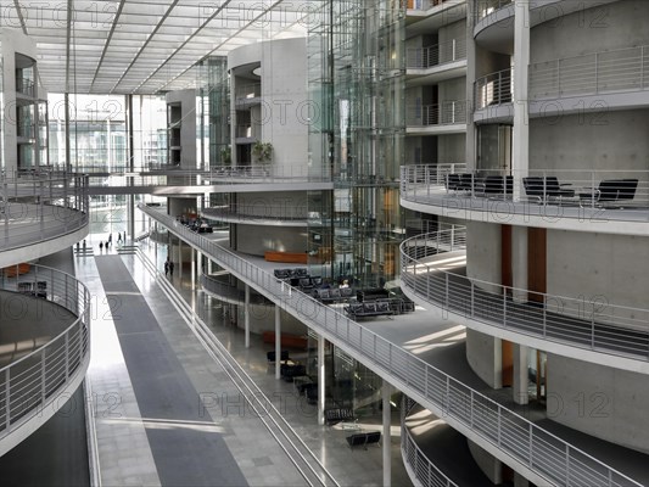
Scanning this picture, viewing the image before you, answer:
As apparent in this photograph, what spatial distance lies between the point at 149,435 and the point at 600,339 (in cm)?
883

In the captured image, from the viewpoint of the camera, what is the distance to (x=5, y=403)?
549cm

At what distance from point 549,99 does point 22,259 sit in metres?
5.74

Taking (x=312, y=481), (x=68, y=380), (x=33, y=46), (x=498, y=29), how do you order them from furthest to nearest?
(x=33, y=46) > (x=312, y=481) > (x=498, y=29) > (x=68, y=380)

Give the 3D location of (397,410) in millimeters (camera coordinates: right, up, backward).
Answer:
(1448, -3318, -14584)

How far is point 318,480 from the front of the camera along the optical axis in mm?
11539

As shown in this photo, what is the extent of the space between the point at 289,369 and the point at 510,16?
10.2 meters

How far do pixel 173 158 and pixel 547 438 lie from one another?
32.1m

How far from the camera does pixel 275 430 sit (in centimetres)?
1370

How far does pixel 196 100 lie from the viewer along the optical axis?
110 ft

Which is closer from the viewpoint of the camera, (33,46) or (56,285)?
(56,285)

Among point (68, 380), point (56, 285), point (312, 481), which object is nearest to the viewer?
point (68, 380)

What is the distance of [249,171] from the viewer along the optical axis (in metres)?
24.5

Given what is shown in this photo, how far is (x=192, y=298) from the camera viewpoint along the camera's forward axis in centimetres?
2657

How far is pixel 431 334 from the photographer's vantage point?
12.0 m

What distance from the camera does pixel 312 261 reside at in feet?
60.4

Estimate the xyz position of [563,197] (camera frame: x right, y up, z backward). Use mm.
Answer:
(2532, 484, -7824)

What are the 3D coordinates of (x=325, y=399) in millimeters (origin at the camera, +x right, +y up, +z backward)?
(24, -3151, -14806)

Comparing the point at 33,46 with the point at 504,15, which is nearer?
the point at 504,15

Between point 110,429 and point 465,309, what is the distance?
26.2ft

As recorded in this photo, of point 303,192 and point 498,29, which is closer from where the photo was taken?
point 498,29

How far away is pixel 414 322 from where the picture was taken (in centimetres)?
1289

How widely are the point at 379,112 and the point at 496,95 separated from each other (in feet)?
18.4
